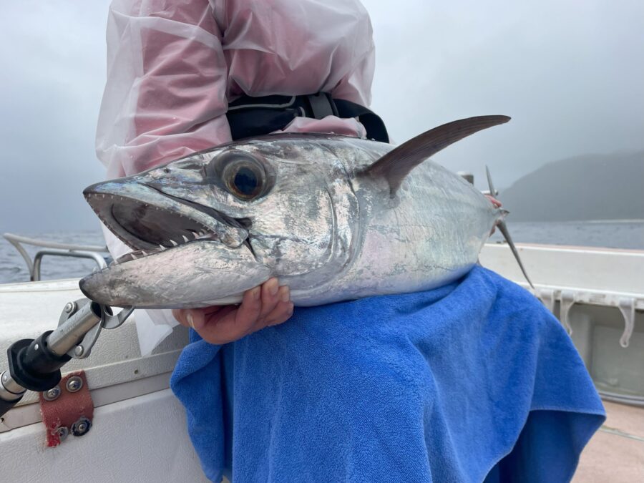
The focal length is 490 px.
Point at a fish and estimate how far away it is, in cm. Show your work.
Position in the image: (294, 222)
Endpoints: (79, 283), (501, 208)
Span in pixels = sqrt((501 - 79)^2 + (283 - 208)^2) = 429 px
Actual span ≈ 48.8 cm
Depth = focal length * actual span / span in pixels = 490 * 48.8 / 429 = 55.7 cm
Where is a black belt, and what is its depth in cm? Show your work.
Position in the image: (292, 108)
Endpoints: (226, 112), (383, 122)
Span in pixels = sqrt((383 - 226)^2 + (122 - 112)^2) = 157 px
Actual span ≈ 25.9 cm
Depth = focal length * actual span / span in pixels = 490 * 25.9 / 157 = 80.8 cm
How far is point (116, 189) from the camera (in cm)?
49.3
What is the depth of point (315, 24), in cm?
80.4
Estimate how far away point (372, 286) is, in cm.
63.3
